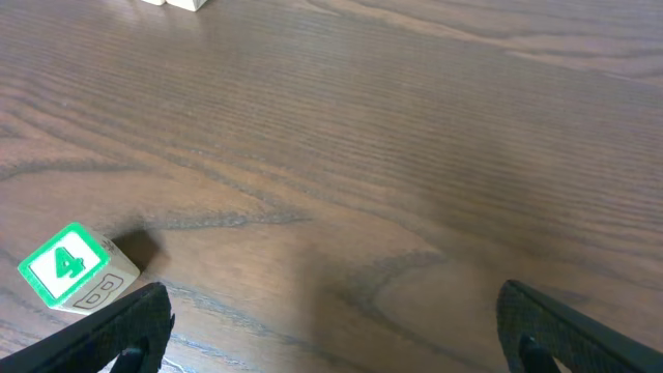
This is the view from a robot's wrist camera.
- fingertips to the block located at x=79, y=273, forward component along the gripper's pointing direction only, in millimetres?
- About 46 mm.
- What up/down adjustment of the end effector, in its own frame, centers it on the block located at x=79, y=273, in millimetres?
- 26 mm down.
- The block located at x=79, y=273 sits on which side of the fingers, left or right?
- Left.
